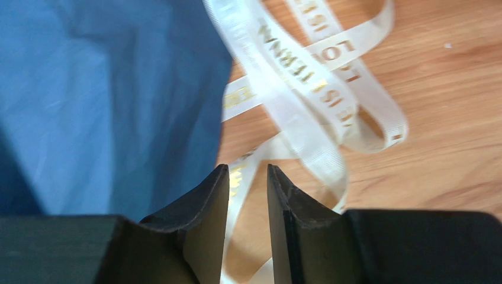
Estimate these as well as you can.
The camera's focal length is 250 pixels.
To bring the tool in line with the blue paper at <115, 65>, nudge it left.
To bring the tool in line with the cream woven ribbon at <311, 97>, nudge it right.
